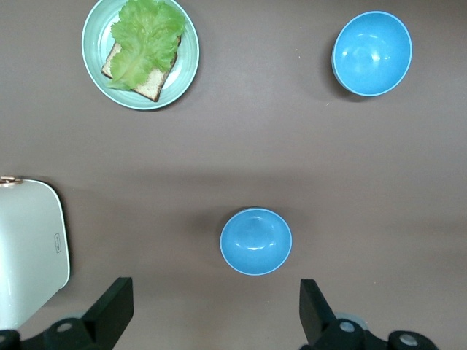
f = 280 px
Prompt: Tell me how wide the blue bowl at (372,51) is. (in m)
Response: 0.133

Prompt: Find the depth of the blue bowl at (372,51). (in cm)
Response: 51.0

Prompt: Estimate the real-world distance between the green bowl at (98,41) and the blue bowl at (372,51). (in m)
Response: 0.490

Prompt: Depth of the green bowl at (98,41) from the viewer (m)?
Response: 0.490

